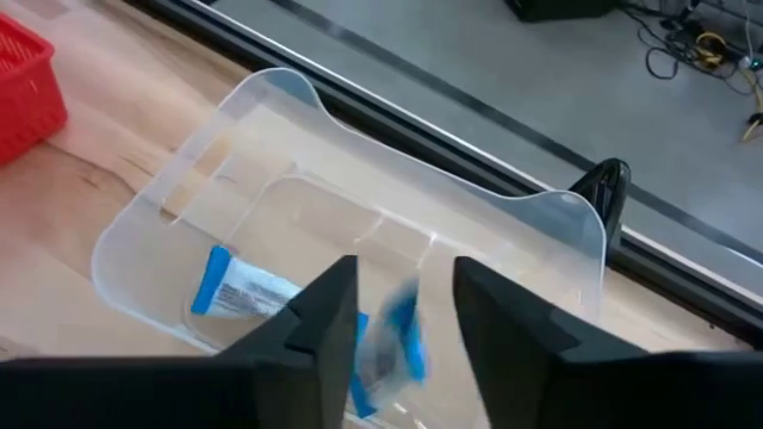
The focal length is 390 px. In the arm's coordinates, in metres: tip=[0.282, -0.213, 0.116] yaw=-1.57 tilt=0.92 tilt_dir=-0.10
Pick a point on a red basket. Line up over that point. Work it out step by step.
Red basket: at (32, 112)
Where the gripper would land: (370, 362)
Error right in the image: about -0.206 m
Error up in the image: about 0.124 m
Image right, in the arm's axes = (cos(yaw), sin(yaw)) = (cos(-1.57), sin(-1.57)) = (0.001, -1.000)
Image up, in the arm's axes = (-sin(yaw), cos(yaw)) = (1.000, 0.001)
Move = error right * image right + error up * image up = -0.206 * (0.001, -1.000) + 0.124 * (1.000, 0.001) = (0.124, 0.206) m
Target = tip + move = (0.282, -0.213) + (0.124, 0.206) = (0.406, -0.007) m
Length of the move = sqrt(0.124^2 + 0.206^2) = 0.240 m
Lined up before moving (within 0.02 m)? 0.240 >= 0.02, so no
